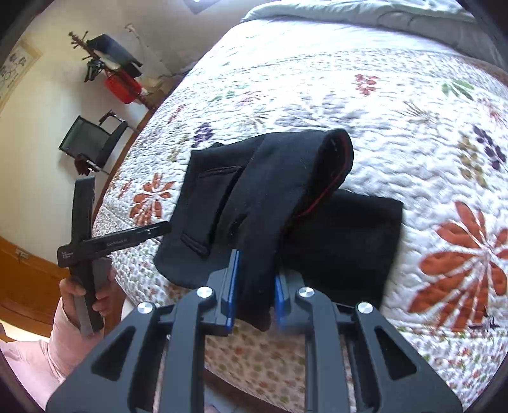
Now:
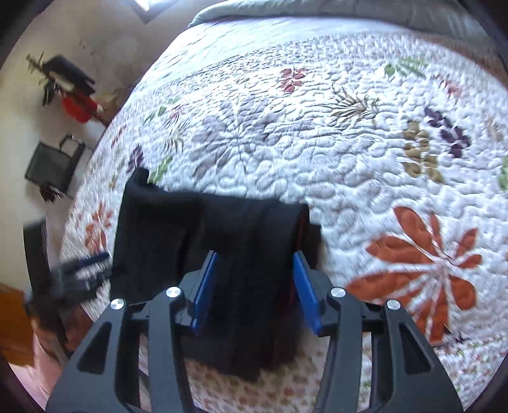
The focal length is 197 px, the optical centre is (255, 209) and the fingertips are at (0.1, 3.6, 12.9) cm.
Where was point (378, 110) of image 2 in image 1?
[439, 122]
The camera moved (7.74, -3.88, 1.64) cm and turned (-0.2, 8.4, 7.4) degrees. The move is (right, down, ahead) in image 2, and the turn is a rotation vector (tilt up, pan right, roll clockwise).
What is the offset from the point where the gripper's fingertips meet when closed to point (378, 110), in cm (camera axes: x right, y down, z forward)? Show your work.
Same point in image 1: (439, 122)
Lens distortion: too large to triangulate
Depth ≈ 20.3 cm
Right of the camera ≈ 16.8 cm
Down from the camera ≈ -13.5 cm
Offset = (right, down, depth) − fingertips = (16.8, -13.5, 20.3) − (0.1, 3.6, 12.9) = (16.7, -17.1, 7.4) cm
Between the fingers? no
